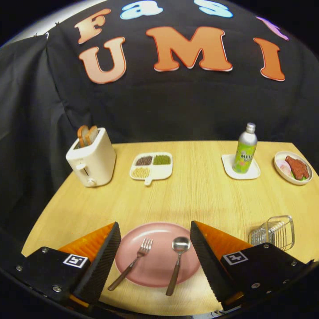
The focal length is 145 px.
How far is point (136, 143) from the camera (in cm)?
77.6
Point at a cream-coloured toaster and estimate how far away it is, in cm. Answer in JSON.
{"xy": [91, 156], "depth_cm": 43.0}
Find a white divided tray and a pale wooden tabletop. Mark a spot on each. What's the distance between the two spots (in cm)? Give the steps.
White divided tray: pixel (151, 166), depth: about 55.7 cm
Pale wooden tabletop: pixel (204, 200), depth: about 39.9 cm
Offset in the image plane: about 19.3 cm
Depth offset = 55.7 - 39.9 = 15.8 cm
Distance = sqrt(offset in the image plane^2 + depth offset^2) = sqrt(19.3^2 + 15.8^2) = 24.9 cm
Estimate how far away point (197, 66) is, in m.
0.471
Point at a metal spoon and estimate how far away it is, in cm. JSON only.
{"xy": [176, 262], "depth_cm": 25.4}
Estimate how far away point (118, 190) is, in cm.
49.9
